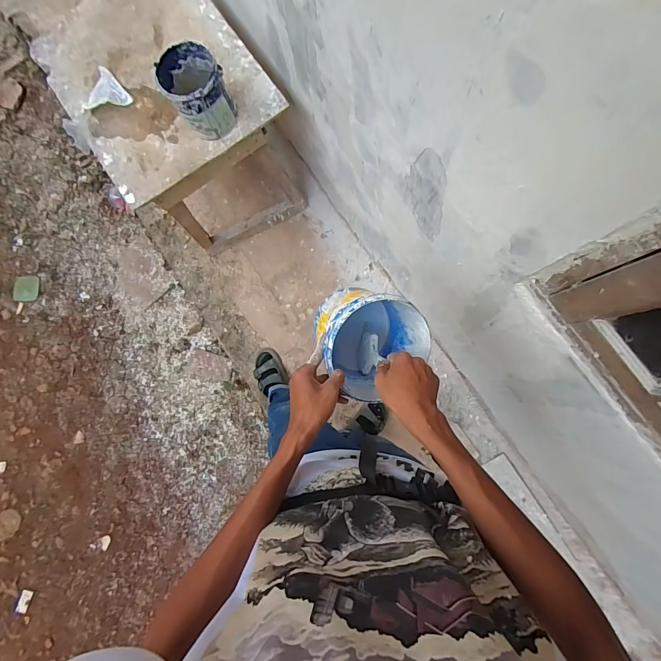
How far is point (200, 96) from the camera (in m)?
0.889
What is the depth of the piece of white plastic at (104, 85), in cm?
106.6
